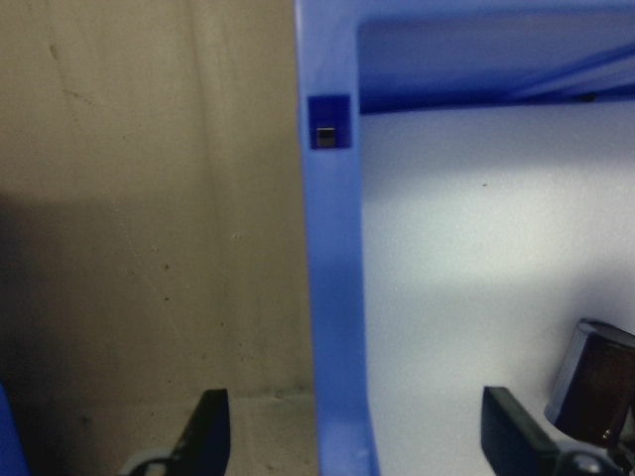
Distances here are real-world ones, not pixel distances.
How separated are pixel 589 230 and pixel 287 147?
0.484 feet

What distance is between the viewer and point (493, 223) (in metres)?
0.215

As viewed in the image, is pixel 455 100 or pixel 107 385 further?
pixel 107 385

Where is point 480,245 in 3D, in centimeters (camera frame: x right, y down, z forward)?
(7.5, 0.4, 21.7)

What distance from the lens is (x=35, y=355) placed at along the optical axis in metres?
0.241

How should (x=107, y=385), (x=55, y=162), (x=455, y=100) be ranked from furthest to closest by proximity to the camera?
(x=107, y=385) > (x=55, y=162) > (x=455, y=100)

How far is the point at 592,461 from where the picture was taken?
10.2cm

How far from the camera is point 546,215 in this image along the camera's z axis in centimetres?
21.4

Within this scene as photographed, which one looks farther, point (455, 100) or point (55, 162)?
point (55, 162)

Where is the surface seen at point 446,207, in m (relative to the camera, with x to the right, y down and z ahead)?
(0.059, -0.014, 0.214)

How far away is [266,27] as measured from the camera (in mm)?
209

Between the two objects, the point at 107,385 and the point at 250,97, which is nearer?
the point at 250,97

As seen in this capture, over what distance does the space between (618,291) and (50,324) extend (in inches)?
11.18

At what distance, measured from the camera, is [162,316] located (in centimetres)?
23.6

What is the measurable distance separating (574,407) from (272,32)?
215mm

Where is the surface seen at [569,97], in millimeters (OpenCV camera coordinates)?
(111, -63, 205)

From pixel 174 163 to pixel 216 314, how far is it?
0.079 meters

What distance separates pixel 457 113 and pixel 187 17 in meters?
0.131

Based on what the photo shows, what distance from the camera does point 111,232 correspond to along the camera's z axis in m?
0.228

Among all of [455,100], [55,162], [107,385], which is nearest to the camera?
[455,100]

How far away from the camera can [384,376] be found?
229mm

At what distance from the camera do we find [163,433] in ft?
0.817

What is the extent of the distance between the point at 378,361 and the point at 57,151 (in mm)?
187
